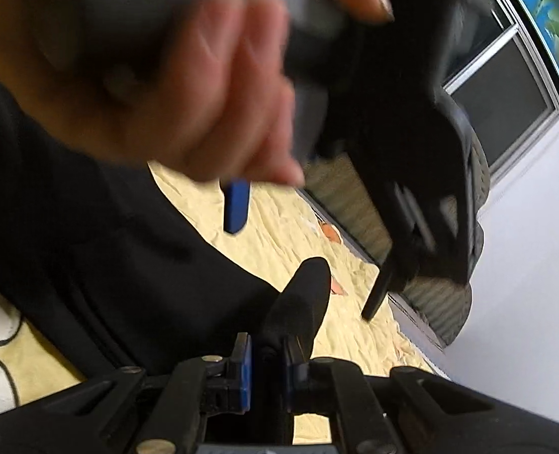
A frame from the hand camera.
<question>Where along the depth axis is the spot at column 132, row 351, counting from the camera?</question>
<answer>about 171 mm</answer>
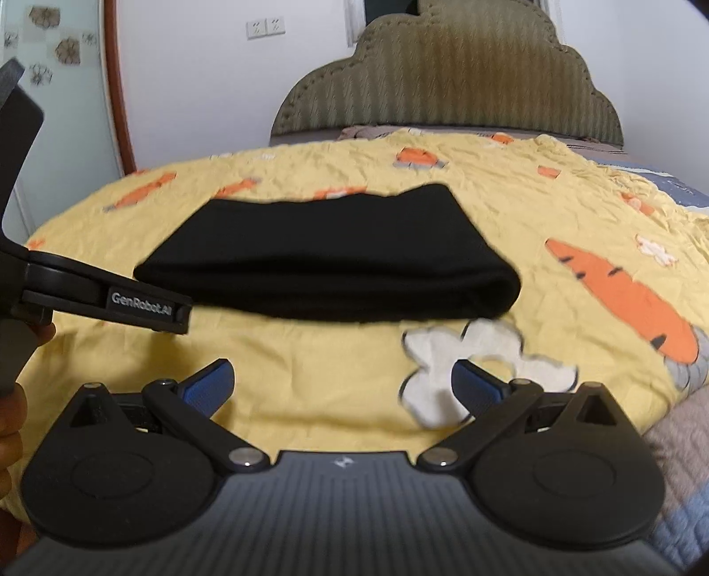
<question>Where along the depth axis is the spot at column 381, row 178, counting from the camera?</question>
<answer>about 492 mm</answer>
